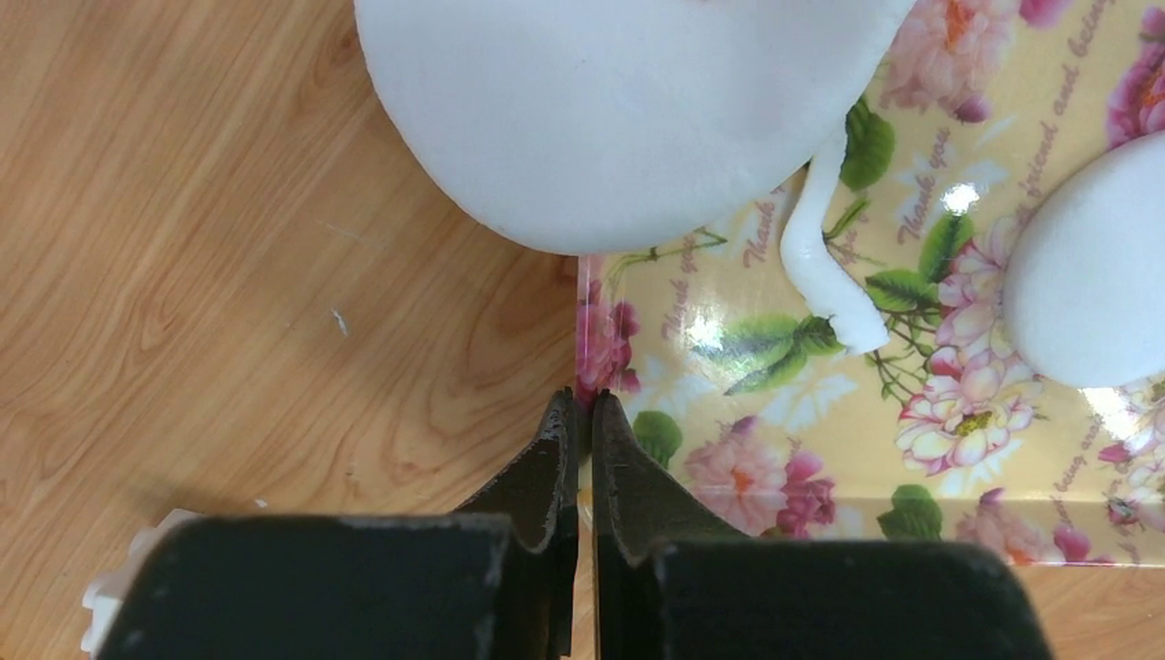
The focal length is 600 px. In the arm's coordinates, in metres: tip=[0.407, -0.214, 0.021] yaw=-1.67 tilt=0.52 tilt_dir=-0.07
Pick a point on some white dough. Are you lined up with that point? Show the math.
White dough: pixel (1086, 271)
Going straight down, the gripper lands at: (588, 395)
Offset right in the picture ≈ 0.115 m
Offset up in the picture ≈ 0.037 m
Picture right, in the arm's axes = (cos(yaw), sin(yaw)) = (cos(-1.67), sin(-1.67)) = (-0.099, -0.995)
Picture up, in the arm's axes = (-sin(yaw), cos(yaw)) = (0.995, -0.099)
Move = offset right * picture right + offset up * picture up = 0.115 * (-0.099, -0.995) + 0.037 * (0.995, -0.099) = (0.025, -0.118) m
New position = tip + move = (0.407, -0.214) + (0.025, -0.118) = (0.432, -0.332) m
Distance to move = sqrt(0.025^2 + (-0.118)^2) = 0.121 m
Lined up (within 0.02 m)? 0.121 >= 0.02, so no
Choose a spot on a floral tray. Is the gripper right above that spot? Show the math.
Floral tray: pixel (911, 440)
Going straight down, the gripper lands at: (588, 395)
Offset right in the picture ≈ 0.088 m
Offset up in the picture ≈ -0.012 m
Picture right, in the arm's axes = (cos(yaw), sin(yaw)) = (cos(-1.67), sin(-1.67)) = (-0.099, -0.995)
Picture up, in the arm's axes = (-sin(yaw), cos(yaw)) = (0.995, -0.099)
Move = offset right * picture right + offset up * picture up = 0.088 * (-0.099, -0.995) + (-0.012) * (0.995, -0.099) = (-0.021, -0.086) m
New position = tip + move = (0.407, -0.214) + (-0.021, -0.086) = (0.386, -0.300) m
Distance to move = sqrt((-0.021)^2 + (-0.086)^2) = 0.089 m
Lined up (within 0.02 m)? 0.089 >= 0.02, so no
